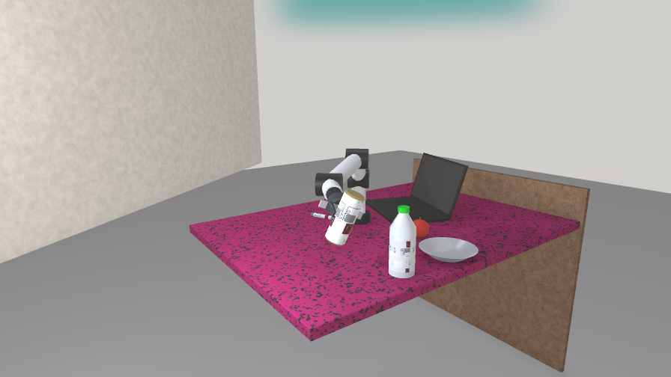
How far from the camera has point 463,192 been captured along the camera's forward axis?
188.3 cm

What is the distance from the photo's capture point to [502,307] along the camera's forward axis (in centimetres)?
179.8

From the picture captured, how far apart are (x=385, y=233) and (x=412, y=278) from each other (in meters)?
0.343

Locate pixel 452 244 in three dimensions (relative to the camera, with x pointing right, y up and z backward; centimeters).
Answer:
(35.6, -17.2, -123.8)

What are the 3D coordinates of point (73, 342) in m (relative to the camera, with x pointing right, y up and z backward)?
(-1.186, -0.696, -1.843)

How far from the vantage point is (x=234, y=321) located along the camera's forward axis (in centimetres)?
200.0

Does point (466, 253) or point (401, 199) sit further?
point (401, 199)

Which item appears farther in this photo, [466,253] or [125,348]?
[125,348]

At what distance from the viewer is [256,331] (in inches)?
75.28

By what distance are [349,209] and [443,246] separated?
16.56 inches

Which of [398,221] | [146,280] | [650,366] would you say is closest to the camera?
[398,221]

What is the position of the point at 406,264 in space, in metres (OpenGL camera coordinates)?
(0.180, -0.193, -1.038)

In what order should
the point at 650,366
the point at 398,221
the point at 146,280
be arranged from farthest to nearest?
the point at 146,280 → the point at 650,366 → the point at 398,221

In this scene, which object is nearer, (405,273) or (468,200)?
(405,273)

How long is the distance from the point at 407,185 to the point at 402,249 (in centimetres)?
106.2

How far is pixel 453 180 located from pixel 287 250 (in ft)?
2.258

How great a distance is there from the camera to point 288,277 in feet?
3.469

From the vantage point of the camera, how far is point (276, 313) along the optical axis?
206.4cm

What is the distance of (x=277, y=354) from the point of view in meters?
1.749

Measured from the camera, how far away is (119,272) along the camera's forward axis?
8.349 feet

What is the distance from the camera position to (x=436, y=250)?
121.0cm

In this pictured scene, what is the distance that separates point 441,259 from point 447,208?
426mm

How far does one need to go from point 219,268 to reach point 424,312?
51.44 inches
